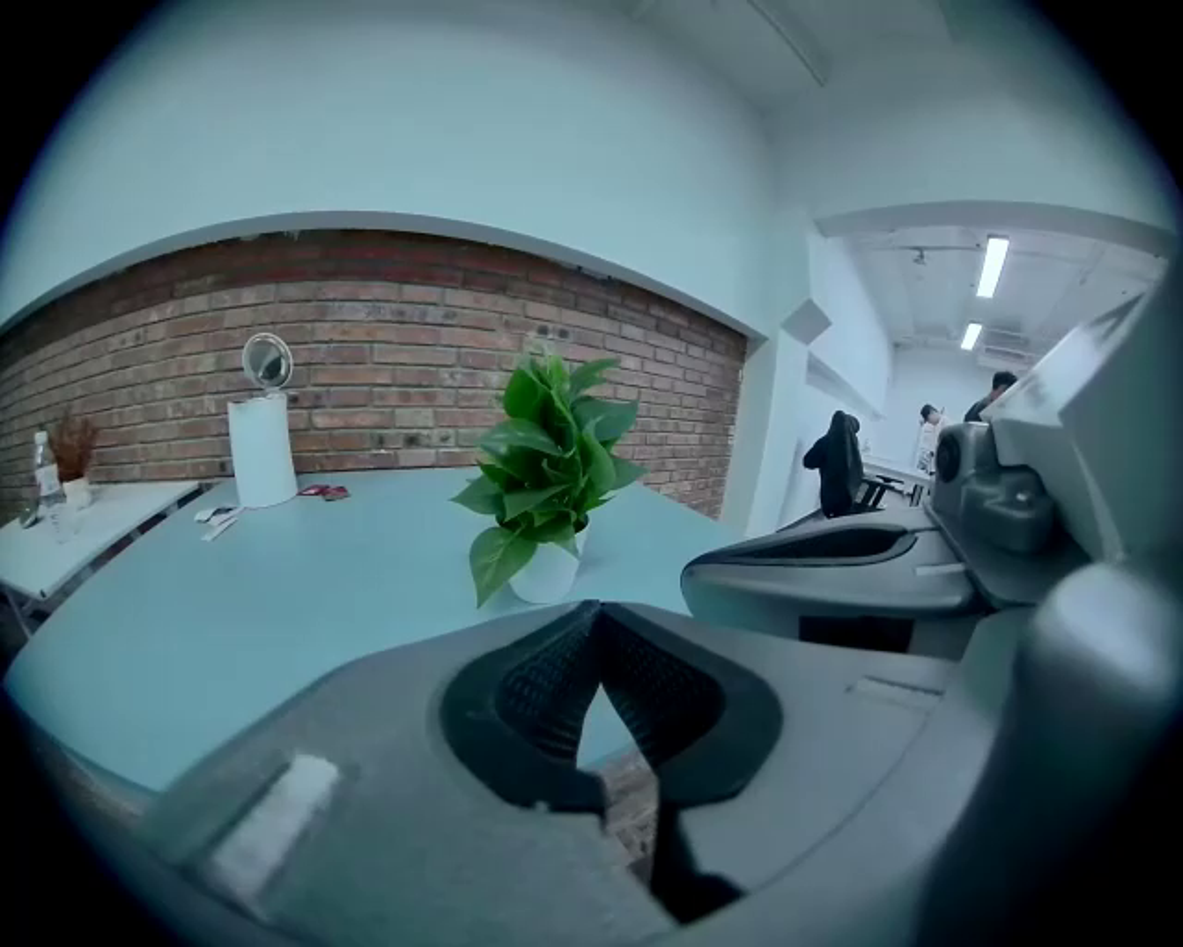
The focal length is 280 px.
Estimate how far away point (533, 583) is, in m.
0.28
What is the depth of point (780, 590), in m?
0.07
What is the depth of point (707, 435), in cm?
129.9
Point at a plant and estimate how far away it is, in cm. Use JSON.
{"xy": [546, 467], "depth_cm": 23.2}
